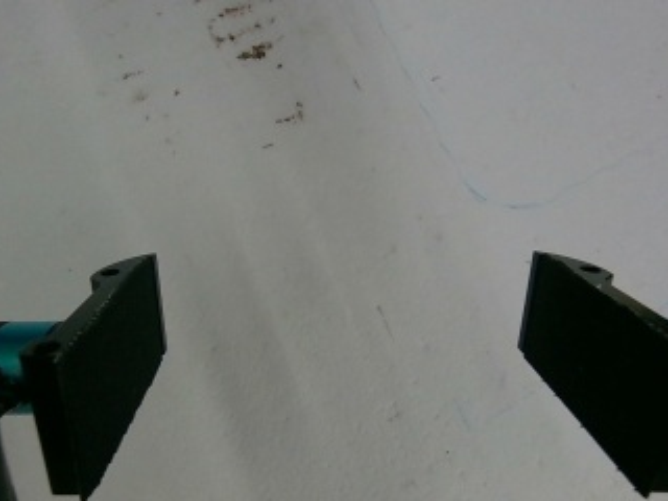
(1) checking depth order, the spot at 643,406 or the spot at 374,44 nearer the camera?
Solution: The spot at 643,406.
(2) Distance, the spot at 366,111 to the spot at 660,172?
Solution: 157 millimeters.
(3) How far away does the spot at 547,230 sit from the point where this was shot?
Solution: 223 millimeters.
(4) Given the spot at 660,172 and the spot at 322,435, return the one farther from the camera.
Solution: The spot at 660,172.
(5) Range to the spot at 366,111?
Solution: 208 millimeters.
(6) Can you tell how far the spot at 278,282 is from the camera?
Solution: 187 millimeters.
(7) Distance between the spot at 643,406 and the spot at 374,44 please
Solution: 187 millimeters.
